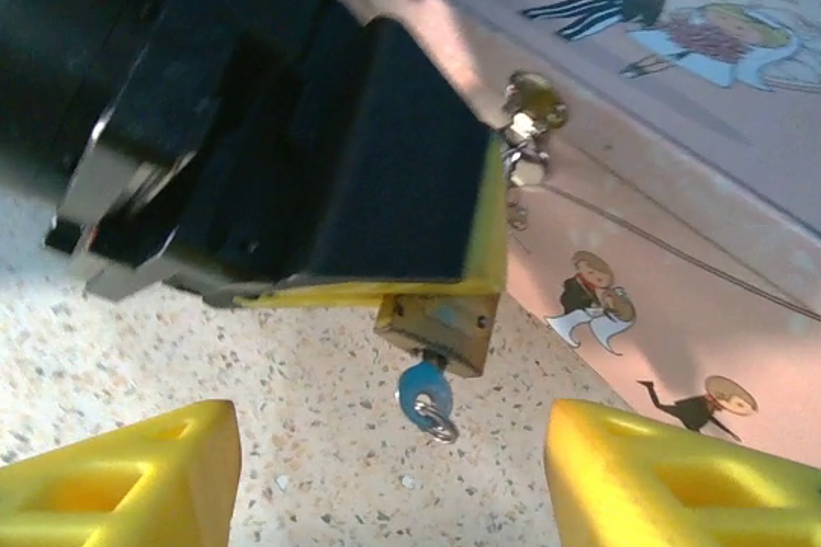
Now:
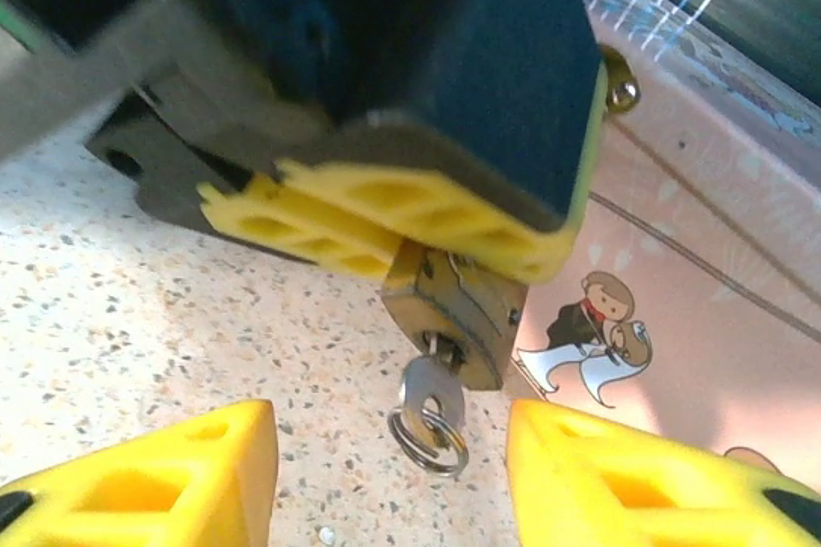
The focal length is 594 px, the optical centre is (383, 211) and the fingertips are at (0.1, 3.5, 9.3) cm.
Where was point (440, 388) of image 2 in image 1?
[430, 384]
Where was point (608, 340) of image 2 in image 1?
[603, 303]
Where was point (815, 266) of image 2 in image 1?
[725, 232]
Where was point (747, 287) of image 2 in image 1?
[685, 252]
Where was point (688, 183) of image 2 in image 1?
[621, 176]
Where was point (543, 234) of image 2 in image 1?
[455, 284]
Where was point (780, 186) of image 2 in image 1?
[684, 171]
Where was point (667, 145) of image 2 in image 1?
[598, 149]
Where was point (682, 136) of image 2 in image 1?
[605, 140]
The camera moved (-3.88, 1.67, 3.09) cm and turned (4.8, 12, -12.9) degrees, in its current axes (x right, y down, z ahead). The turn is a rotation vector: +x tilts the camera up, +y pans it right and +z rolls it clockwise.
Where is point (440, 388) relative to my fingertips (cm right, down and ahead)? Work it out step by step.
In image 1: (430, 384)
Lens distortion: small
Corrected for the turn = (430, 384) rotated by (-4.8, -12, 12.9) degrees = (258, 434)
Disparity in x = 258 - 440 = -182 px
Pixels from centre = 258 - 383 = -125 px
Depth = (focal length · move right - pixels from centre · move ahead) / disparity = (594 · (-3.88) - (-125) · 3.09) / (-182) = (-2304.72 - (-386.25)) / (-182) = -1918.47 / (-182) = 10.5 cm
Right of the camera = (x - centre x) · depth / focal length = (440 - 383) · 10.5 / 594 = 1.0 cm
Down from the camera = (y - centre y) · depth / focal length = (388 - 211) · 10.5 / 594 = 3.1 cm
Offset = (right, down, depth) - fingertips = (1.0, 3.1, 10.5) - (0.1, 3.5, 9.3) = (0.9, -0.4, 1.2) cm
Is that point where the fingertips would close? maybe
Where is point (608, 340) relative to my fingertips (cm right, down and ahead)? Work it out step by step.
In image 1: (603, 303)
Lens distortion: small
Corrected for the turn = (603, 303) rotated by (-4.8, -12, 12.9) degrees = (443, 381)
Disparity in x = 443 - 608 = -165 px
Pixels from centre = 443 - 383 = 60 px
Depth = (focal length · move right - pixels from centre · move ahead) / disparity = (594 · (-3.88) - 60 · 3.09) / (-165) = (-2304.72 - 185.4) / (-165) = -2490.12 / (-165) = 15.1 cm
Right of the camera = (x - centre x) · depth / focal length = (608 - 383) · 15.1 / 594 = 5.7 cm
Down from the camera = (y - centre y) · depth / focal length = (340 - 211) · 15.1 / 594 = 3.3 cm
Offset = (right, down, depth) - fingertips = (5.7, 3.3, 15.1) - (0.1, 3.5, 9.3) = (5.6, -0.2, 5.8) cm
Is that point where the fingertips would close? no
